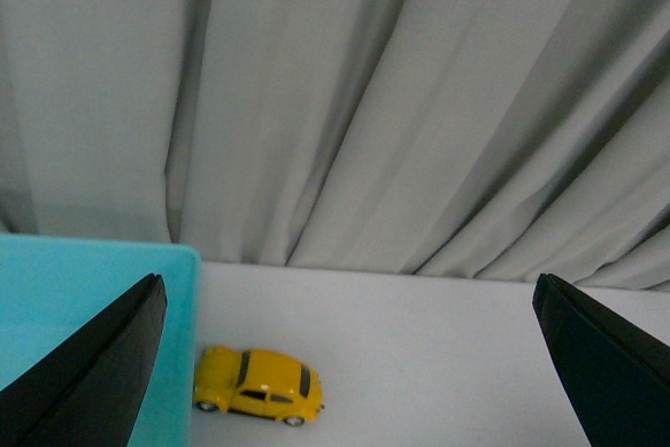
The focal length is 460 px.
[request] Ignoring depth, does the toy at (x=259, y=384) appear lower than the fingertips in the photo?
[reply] yes
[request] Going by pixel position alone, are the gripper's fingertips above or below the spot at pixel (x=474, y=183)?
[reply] below
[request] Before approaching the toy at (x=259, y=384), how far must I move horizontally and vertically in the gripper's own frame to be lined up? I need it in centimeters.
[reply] left: 4.1 centimeters, down: 23.7 centimeters
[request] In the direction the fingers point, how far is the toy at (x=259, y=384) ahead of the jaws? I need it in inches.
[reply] 5.7 inches
